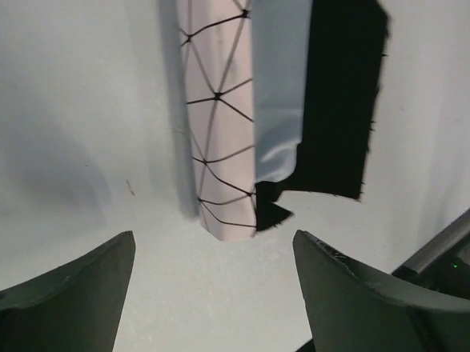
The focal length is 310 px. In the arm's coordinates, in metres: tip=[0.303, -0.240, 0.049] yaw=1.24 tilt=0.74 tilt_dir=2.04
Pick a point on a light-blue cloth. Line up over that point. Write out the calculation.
Light-blue cloth: pixel (280, 22)
Spot straight below the gripper: (177, 204)
Gap right in the picture ~ 0.066 m
Gap up in the picture ~ 0.097 m
Picture right, in the arm's axes = (cos(yaw), sin(yaw)) = (cos(1.24), sin(1.24)) = (0.325, 0.946)
Picture up, in the arm's axes = (-sin(yaw), cos(yaw)) = (-0.946, 0.325)
Move = gap right * picture right + gap up * picture up = 0.066 * (0.325, 0.946) + 0.097 * (-0.946, 0.325) = (-0.070, 0.094) m
Target = tip + move = (0.303, -0.240) + (-0.070, 0.094) = (0.233, -0.146) m
Length of the move = sqrt((-0.070)**2 + 0.094**2) = 0.117 m
Already lined up (within 0.02 m)? 0.117 >= 0.02, so no
